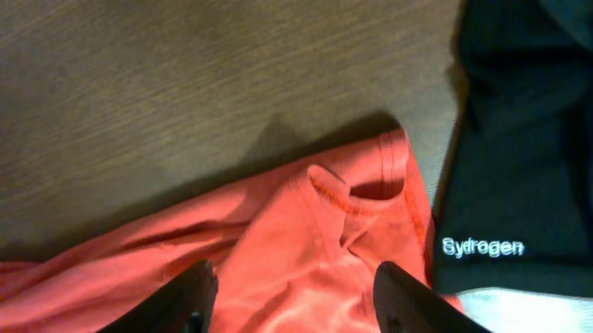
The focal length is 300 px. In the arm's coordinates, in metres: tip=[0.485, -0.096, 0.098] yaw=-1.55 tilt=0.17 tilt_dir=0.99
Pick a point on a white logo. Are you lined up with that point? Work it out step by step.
White logo: pixel (495, 248)
Where the gripper would land: (313, 182)
Offset right in the picture ≈ 0.114 m
Offset up in the picture ≈ -0.046 m
Picture right, in the arm's axes = (cos(yaw), sin(yaw)) = (cos(-1.55), sin(-1.55)) = (0.021, -1.000)
Picture up, in the arm's axes = (-sin(yaw), cos(yaw)) = (1.000, 0.021)
Move = offset right · picture right + offset up · picture up = 0.114 · (0.021, -1.000) + (-0.046) · (1.000, 0.021) = (-0.044, -0.115) m
New position = tip + move = (0.485, -0.096) + (-0.044, -0.115) = (0.441, -0.211) m
Length of the move = √((-0.044)² + (-0.115)²) = 0.123 m
Lined up (within 0.02 m)? 0.123 ≥ 0.02, so no
